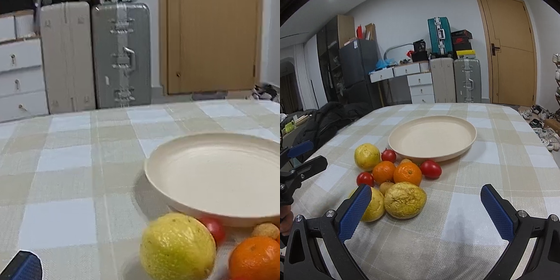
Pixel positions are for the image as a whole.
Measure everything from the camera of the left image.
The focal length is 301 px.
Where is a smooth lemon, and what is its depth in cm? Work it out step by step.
Position in the image: (176, 250)
Edge pixels: (140, 243), (215, 258)
Size in the image = √((215 − 140)² + (258 − 243)²) = 76 px
Real size ≈ 5.1 cm
Depth = focal length × real size / size in the image = 301 × 5.1 / 76 = 20.2 cm
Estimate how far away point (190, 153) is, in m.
0.394
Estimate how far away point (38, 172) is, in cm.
36.7
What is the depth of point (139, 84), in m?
1.783
